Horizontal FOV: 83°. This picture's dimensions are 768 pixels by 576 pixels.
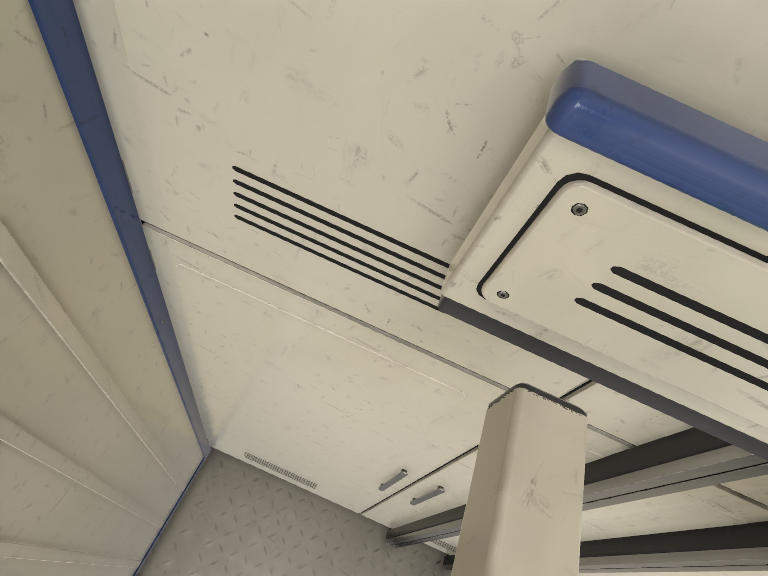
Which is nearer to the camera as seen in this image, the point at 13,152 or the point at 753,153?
the point at 753,153

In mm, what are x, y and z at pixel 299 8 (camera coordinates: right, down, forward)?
(-35, -116, 180)

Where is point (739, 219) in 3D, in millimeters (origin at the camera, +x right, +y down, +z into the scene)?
(109, -21, 133)

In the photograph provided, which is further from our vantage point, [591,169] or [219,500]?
[219,500]

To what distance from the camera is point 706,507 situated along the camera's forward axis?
1.265ft

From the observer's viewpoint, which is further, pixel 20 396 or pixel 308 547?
pixel 308 547

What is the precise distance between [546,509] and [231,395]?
21.40 inches

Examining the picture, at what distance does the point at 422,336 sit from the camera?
1.104 feet

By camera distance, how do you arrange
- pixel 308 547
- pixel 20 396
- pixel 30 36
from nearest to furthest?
1. pixel 30 36
2. pixel 20 396
3. pixel 308 547

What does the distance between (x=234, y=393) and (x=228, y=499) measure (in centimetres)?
47.6

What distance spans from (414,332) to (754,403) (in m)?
0.20

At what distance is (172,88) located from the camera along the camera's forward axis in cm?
23.5

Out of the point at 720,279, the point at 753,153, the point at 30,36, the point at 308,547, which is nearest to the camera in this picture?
the point at 753,153

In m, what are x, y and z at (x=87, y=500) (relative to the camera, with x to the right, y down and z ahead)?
(-0.332, 0.238, 0.487)

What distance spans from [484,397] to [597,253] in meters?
0.24

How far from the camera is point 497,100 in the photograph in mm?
181

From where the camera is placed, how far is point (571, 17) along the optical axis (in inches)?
5.95

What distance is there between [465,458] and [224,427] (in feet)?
1.54

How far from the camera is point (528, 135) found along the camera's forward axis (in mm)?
188

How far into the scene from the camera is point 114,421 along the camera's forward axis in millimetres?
465

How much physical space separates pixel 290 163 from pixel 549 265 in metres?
0.15

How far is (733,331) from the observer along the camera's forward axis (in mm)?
162

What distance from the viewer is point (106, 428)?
0.46 m
